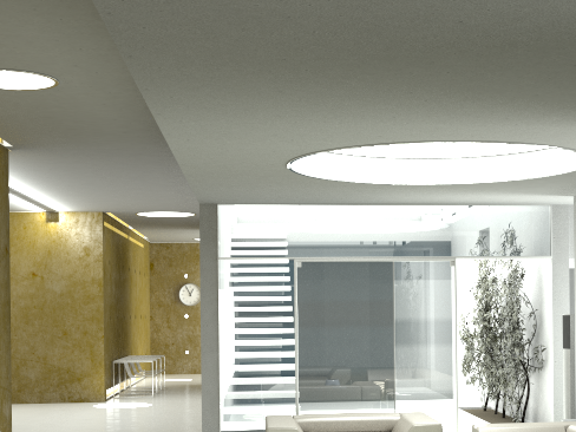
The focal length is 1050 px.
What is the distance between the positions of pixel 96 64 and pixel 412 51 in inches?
139

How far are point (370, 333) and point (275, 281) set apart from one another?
1.17m

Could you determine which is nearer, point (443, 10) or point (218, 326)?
point (443, 10)

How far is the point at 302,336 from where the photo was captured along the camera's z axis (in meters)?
11.3

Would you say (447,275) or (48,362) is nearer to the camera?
(447,275)

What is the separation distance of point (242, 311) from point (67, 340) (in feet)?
25.6

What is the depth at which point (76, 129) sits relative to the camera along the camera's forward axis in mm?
10401

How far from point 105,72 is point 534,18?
442 centimetres

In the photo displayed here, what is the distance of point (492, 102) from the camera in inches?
233

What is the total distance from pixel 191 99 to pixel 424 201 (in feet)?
18.7

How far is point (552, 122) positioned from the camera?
21.5 ft

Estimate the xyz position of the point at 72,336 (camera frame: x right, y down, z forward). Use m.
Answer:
(-3.69, 2.10, 18.37)

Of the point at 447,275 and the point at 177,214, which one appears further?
the point at 177,214

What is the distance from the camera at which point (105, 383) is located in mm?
18473

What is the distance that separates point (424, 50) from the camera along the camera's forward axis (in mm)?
4778

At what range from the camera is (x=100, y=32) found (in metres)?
6.88

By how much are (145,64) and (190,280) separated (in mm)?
21536

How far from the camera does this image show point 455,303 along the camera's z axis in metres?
11.4

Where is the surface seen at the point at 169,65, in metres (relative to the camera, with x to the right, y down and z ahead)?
(-0.55, -0.71, 5.13)

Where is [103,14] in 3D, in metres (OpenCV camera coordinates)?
(-0.72, -0.78, 4.29)

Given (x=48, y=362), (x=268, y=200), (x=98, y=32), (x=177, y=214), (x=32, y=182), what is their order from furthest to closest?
(x=177, y=214) > (x=48, y=362) > (x=32, y=182) > (x=268, y=200) > (x=98, y=32)

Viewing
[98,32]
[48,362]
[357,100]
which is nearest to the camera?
[357,100]

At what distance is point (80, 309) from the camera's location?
18.4 metres
